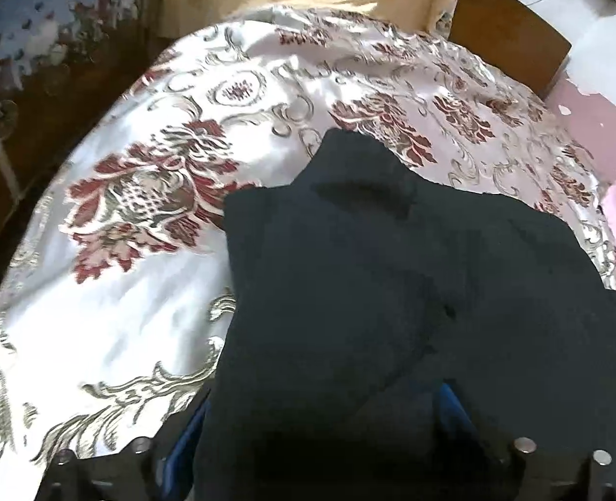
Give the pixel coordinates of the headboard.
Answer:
(509, 51)

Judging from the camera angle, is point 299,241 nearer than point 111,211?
Yes

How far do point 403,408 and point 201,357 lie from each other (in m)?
0.10

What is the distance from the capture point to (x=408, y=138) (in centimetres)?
39.1

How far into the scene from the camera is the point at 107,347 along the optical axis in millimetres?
125

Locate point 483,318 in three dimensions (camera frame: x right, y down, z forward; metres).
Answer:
(0.086, 0.031, 0.129)

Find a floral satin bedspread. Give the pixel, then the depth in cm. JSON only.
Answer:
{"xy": [130, 303], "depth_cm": 14.1}

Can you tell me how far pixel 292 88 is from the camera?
1.137 ft

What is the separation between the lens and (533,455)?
49 mm

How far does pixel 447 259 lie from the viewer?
14.1 centimetres

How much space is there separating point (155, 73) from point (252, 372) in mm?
424

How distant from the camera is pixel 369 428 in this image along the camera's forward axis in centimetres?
9.1

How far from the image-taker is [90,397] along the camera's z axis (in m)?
0.11

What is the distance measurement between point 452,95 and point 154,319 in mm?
725

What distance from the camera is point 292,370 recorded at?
3.39 inches

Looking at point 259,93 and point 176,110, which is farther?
point 259,93

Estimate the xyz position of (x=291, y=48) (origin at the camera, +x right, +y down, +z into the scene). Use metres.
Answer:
(-0.033, -0.333, 0.418)

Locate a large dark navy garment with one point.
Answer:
(386, 303)

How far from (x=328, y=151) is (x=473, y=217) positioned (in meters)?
0.10

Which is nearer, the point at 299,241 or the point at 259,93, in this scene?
the point at 299,241
